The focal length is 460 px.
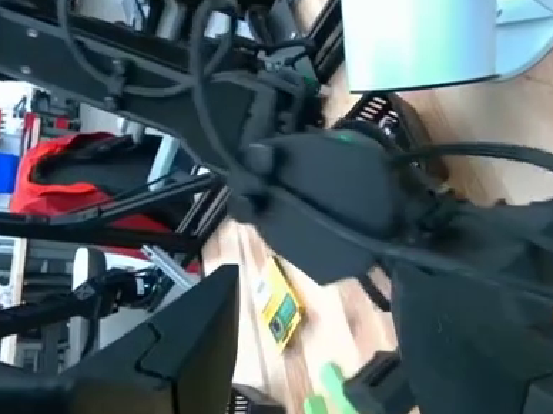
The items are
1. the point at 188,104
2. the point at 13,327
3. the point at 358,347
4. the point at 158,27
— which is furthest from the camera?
the point at 158,27

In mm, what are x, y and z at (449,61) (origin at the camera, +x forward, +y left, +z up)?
(305, -115, 97)

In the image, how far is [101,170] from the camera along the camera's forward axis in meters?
1.551

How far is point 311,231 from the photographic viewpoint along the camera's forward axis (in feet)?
0.647

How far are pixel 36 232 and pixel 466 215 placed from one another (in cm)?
66.3

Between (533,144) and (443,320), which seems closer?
(443,320)

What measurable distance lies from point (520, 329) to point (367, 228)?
0.382ft

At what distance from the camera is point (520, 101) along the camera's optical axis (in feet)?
1.180

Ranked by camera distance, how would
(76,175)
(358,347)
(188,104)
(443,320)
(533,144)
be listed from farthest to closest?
(76,175) > (358,347) > (533,144) > (188,104) > (443,320)

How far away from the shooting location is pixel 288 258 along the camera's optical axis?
0.682 ft

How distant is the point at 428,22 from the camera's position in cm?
29.8

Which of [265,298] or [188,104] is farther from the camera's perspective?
[265,298]

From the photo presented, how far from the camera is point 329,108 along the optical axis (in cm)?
57.6

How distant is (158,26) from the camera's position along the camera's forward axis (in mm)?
1080

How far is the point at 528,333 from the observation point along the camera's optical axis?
0.071 metres

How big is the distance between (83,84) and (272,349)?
433mm

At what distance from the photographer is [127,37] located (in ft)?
0.941

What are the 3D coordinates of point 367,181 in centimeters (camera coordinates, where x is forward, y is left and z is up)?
(18.6, -3.6, 1.0)

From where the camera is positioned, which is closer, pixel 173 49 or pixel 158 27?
pixel 173 49

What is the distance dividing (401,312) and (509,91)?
337 mm

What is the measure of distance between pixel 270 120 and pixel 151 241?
0.592 meters

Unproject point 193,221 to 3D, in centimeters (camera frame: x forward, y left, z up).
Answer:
(85.6, 15.5, -2.6)

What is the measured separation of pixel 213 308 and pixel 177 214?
32.86 inches
